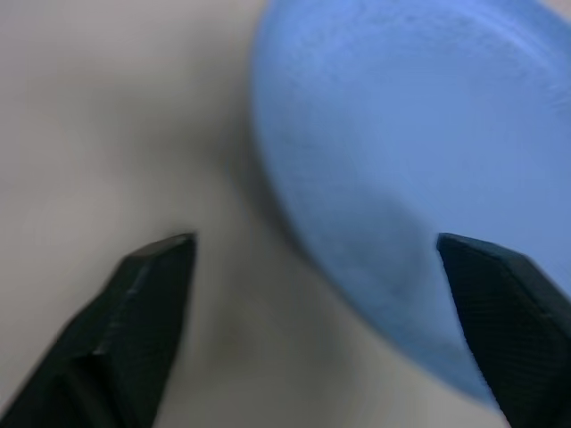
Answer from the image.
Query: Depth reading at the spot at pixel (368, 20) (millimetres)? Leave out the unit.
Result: 149
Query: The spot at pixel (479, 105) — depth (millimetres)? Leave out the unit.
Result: 162
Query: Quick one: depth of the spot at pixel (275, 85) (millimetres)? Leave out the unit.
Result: 124
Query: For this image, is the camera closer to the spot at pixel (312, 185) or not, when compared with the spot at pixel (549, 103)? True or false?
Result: true
